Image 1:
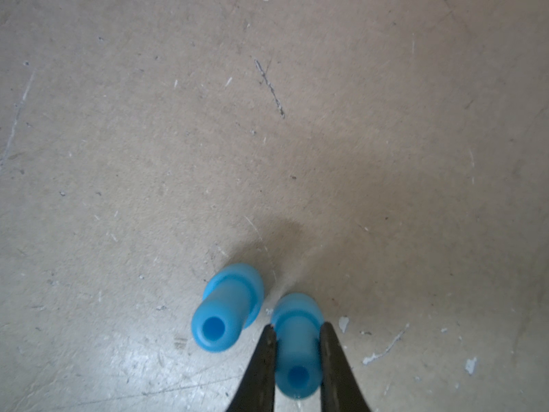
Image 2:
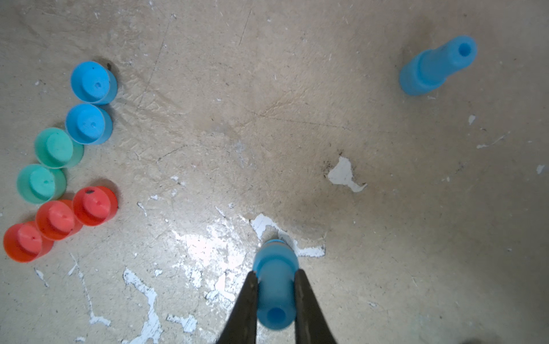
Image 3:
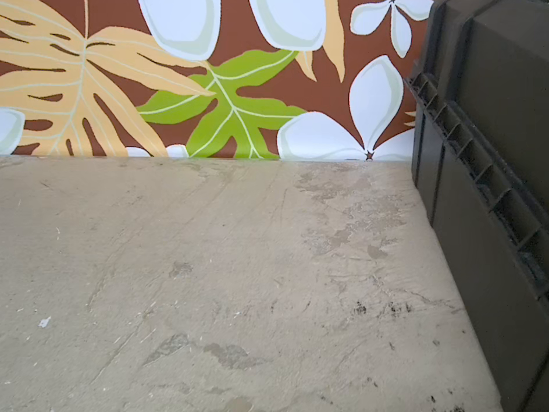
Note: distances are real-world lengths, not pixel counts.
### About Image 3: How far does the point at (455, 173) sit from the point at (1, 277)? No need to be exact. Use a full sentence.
Between the point at (1, 277) and the point at (455, 173), the distance is 335mm.

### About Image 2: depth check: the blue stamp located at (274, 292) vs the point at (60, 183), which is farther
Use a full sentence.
When the blue stamp located at (274, 292) and the point at (60, 183) are compared by camera distance, the farther is the point at (60, 183).

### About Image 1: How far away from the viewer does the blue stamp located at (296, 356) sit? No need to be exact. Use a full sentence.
Looking through the camera, the blue stamp located at (296, 356) is about 80mm away.

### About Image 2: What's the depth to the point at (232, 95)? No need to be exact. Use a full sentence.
The estimated depth of the point at (232, 95) from the camera is 144mm.

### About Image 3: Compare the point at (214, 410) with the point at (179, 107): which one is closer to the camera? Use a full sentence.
The point at (214, 410) and the point at (179, 107) differ in depth, and the closer of them is the point at (214, 410).

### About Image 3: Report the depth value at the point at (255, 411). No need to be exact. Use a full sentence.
The point at (255, 411) appears at a camera distance of 218mm.

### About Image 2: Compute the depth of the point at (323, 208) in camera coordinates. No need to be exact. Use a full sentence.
Relative to the camera, the point at (323, 208) sits at a depth of 151mm.

